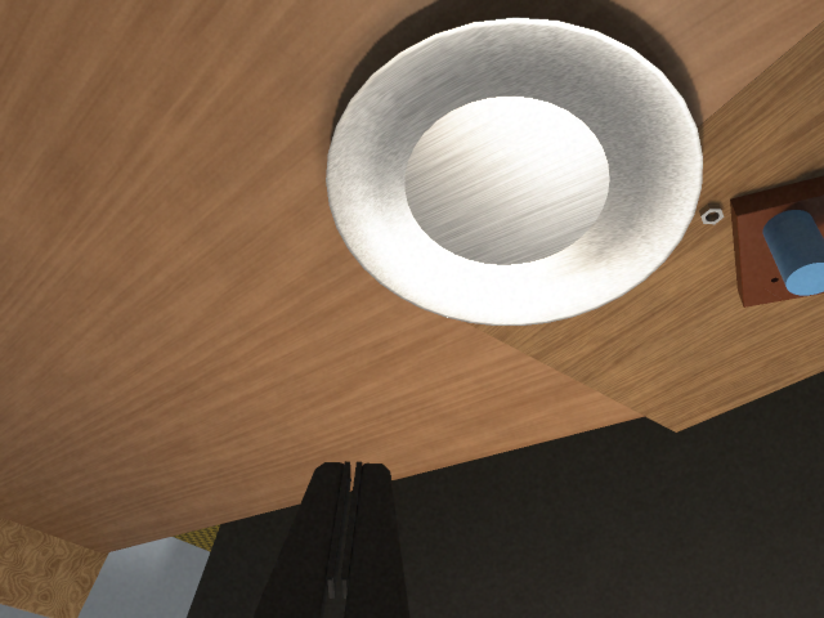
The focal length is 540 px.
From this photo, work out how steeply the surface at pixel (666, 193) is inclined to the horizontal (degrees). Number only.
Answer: 24
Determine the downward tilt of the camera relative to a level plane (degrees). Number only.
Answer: 41
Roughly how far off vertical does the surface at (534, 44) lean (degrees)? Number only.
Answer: 66
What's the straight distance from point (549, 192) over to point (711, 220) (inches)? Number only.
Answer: 4
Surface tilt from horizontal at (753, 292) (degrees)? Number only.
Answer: 0
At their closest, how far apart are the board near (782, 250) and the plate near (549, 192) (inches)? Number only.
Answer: 1
